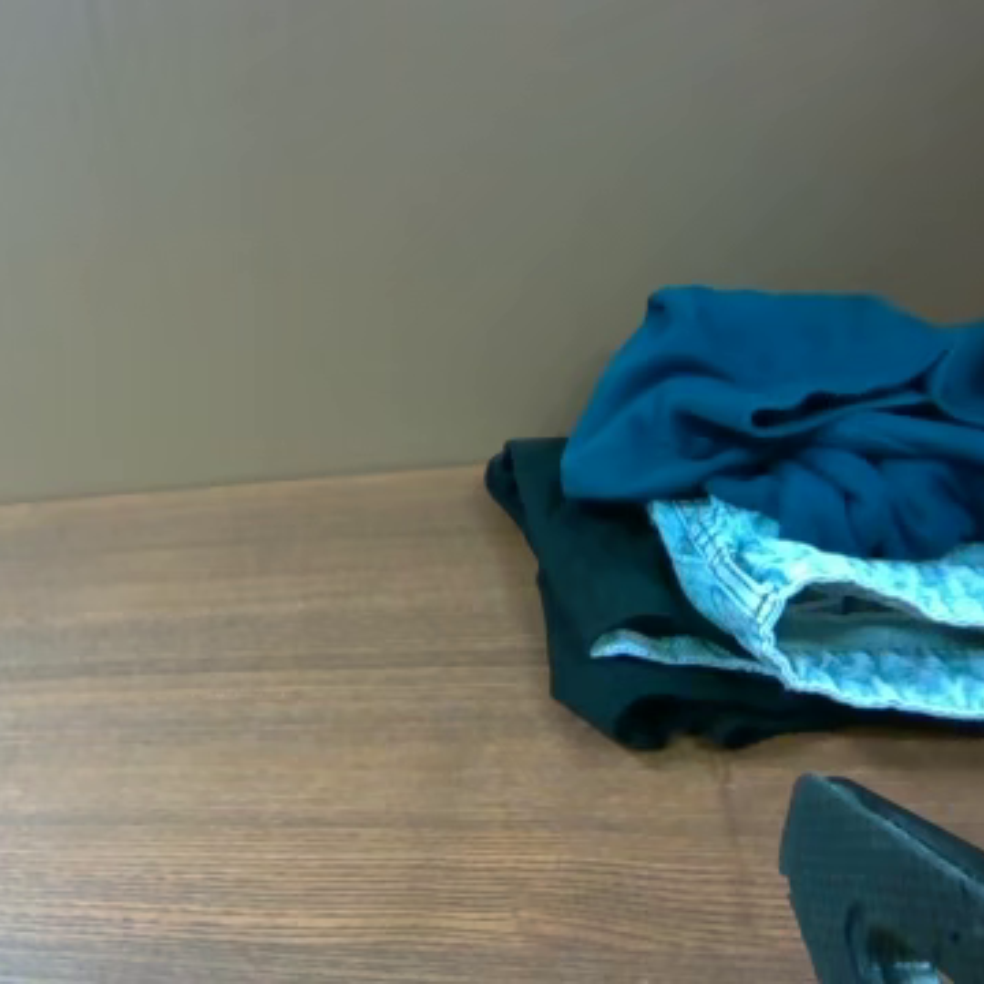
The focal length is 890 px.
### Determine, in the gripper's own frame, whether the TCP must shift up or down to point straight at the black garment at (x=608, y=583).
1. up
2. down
2.

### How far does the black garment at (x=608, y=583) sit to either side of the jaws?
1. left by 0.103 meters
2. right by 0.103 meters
2.

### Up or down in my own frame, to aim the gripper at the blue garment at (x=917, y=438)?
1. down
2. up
1.

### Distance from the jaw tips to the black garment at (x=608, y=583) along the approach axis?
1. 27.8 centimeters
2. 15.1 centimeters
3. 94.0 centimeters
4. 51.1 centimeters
1.

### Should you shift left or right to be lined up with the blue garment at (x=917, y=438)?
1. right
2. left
1.

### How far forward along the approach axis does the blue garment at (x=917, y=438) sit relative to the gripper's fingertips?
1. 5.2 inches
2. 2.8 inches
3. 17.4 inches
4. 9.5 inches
4.

